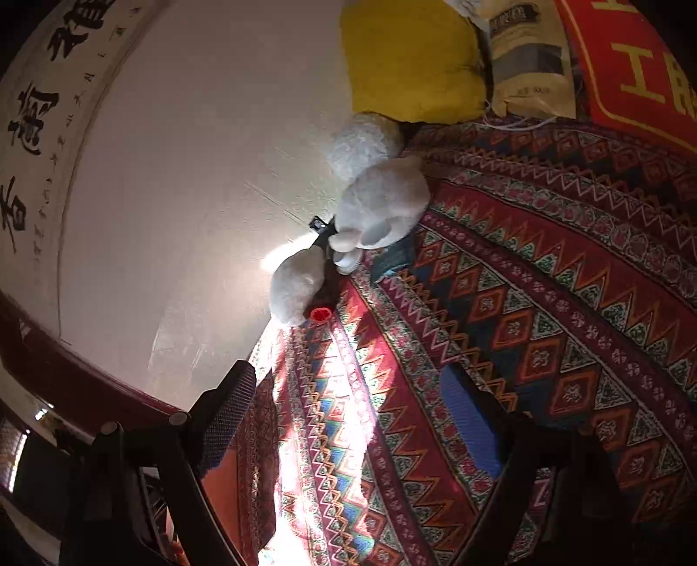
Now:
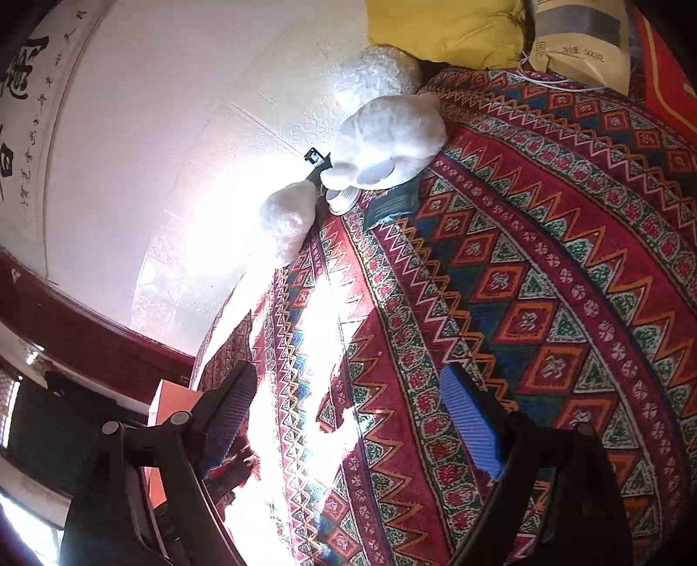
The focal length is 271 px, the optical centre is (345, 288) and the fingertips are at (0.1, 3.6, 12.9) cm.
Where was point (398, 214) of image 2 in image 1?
[398, 267]
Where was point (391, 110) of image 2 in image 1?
[382, 177]
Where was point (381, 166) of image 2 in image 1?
[380, 228]
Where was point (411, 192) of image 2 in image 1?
[407, 246]
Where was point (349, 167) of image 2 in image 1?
[353, 232]
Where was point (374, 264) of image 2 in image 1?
[383, 311]
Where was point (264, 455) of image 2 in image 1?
[299, 492]
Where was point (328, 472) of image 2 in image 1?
[363, 493]
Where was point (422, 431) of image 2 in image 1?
[442, 436]
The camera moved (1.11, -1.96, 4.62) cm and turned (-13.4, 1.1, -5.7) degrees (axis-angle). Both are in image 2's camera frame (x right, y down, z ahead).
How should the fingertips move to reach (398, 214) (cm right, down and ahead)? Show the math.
Same point in image 1: (398, 267)
Lens distortion: small
Without the rotation = (398, 267) rotated by (13.4, -1.1, 5.7) degrees = (400, 207)
Parallax in y = 207 - 214 = -7 px, too small to triangulate
Estimated depth ≈ 28.3 cm
Right of the camera ≈ 5.8 cm
Down from the camera ≈ -8.0 cm
From the fingertips = (right, down, depth) - fingertips = (5.8, -8.0, 28.3) - (0.1, 3.6, 12.9) = (5.7, -11.6, 15.4) cm
Between the fingers? no
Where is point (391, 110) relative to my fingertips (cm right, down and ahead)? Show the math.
Same point in image 1: (382, 177)
Lens distortion: too large to triangulate
Estimated depth ≈ 23.1 cm
Right of the camera ≈ 4.7 cm
Down from the camera ≈ -18.2 cm
From the fingertips = (right, down, depth) - fingertips = (4.7, -18.2, 23.1) - (0.1, 3.6, 12.9) = (4.6, -21.8, 10.2) cm
Between the fingers? no
